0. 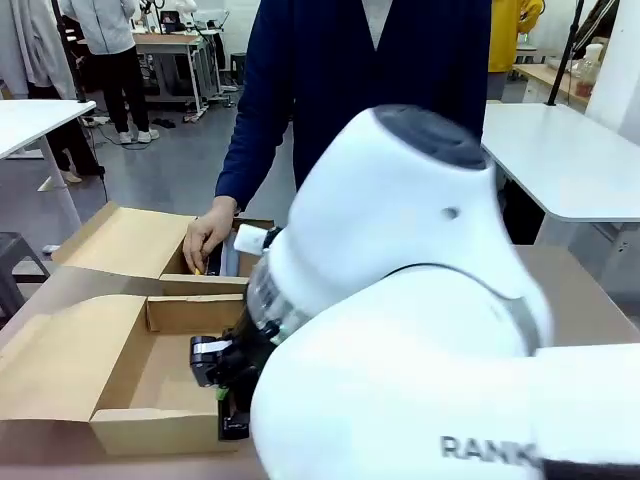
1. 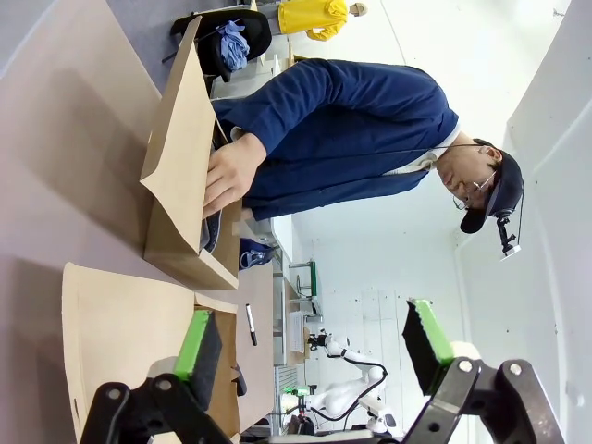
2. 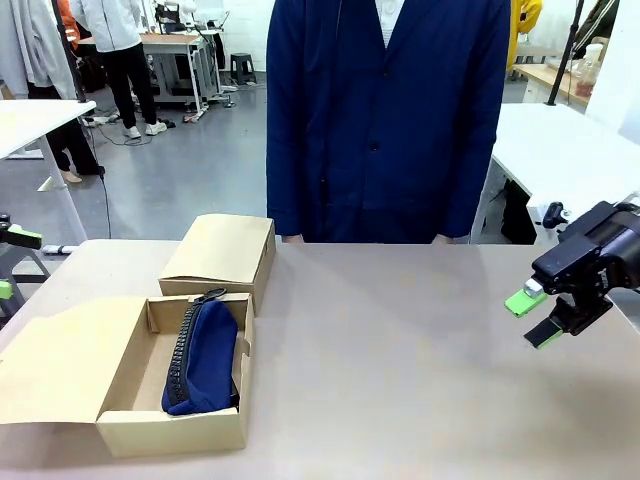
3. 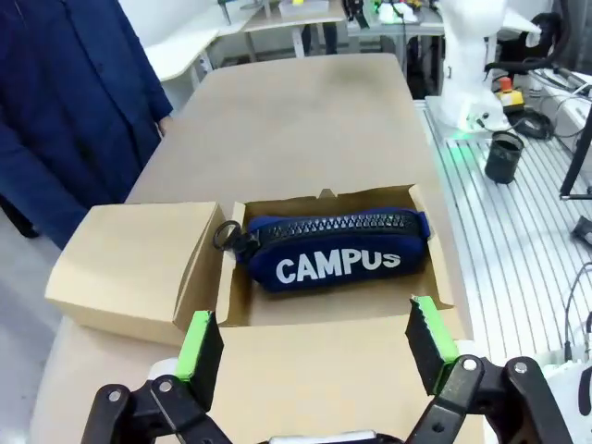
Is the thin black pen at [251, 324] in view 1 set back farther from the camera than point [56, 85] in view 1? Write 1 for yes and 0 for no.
1
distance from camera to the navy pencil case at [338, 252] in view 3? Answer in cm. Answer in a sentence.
It's roughly 37.5 cm from the lens.
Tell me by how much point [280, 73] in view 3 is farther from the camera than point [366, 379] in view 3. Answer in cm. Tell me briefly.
62.3 cm.
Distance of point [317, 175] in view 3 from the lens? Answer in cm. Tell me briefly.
About 57.9 cm from the camera.
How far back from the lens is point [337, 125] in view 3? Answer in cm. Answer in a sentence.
Point [337, 125] in view 3 sits about 67.4 cm away.
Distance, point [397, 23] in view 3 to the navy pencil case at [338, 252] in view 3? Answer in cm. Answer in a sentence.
They're about 172.9 cm apart.
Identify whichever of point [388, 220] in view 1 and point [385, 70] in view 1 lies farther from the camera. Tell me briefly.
Point [388, 220] in view 1.
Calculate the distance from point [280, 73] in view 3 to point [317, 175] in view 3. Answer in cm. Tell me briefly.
Straight line: 47.4 cm.
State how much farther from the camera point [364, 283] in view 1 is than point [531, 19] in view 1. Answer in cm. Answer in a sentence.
It's 196.0 cm farther away.
